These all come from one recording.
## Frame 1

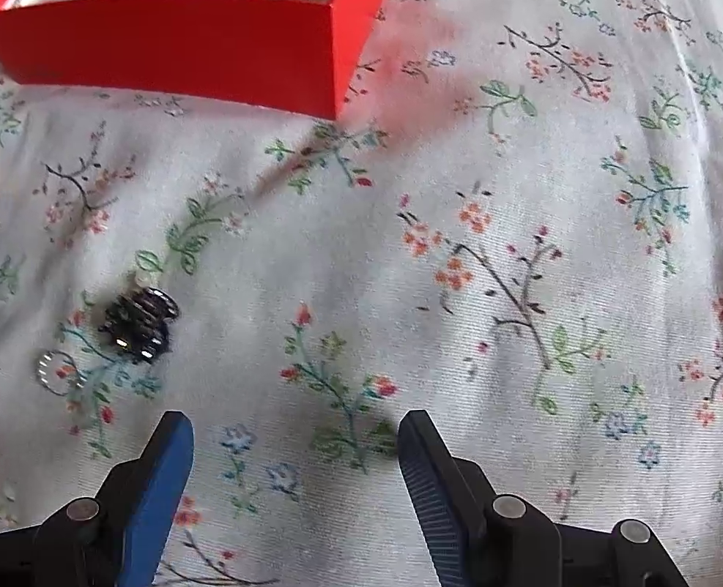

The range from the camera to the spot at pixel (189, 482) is 12.6 cm.
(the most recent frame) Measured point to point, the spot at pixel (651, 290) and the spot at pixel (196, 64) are 18.9 cm apart.
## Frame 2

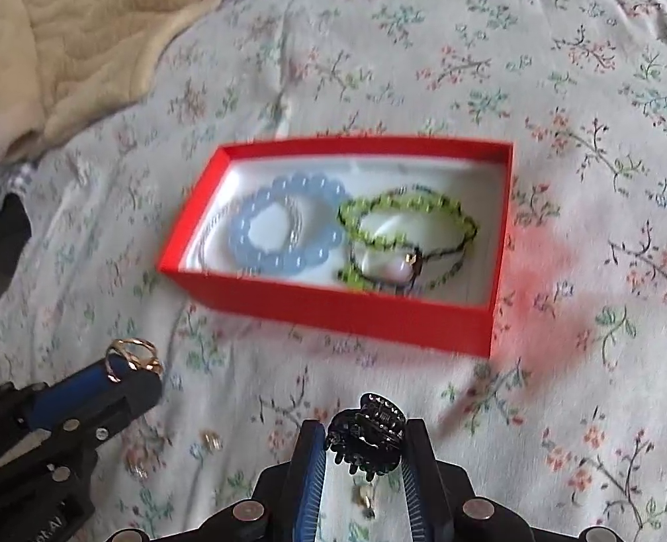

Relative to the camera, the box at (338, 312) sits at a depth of 19.4 cm.
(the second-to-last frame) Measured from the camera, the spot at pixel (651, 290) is 14.4 cm away.
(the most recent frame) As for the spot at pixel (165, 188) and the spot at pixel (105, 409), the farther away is the spot at pixel (165, 188).
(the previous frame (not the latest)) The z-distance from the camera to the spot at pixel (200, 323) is 14.1 cm.
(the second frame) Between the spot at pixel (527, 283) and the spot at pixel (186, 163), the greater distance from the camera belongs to the spot at pixel (186, 163).
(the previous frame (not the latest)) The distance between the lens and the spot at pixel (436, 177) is 14.8 cm.
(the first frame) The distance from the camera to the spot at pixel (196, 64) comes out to 14.5 cm.
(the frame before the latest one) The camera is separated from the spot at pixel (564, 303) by 14.2 cm.
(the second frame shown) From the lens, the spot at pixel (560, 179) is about 21.9 cm away.
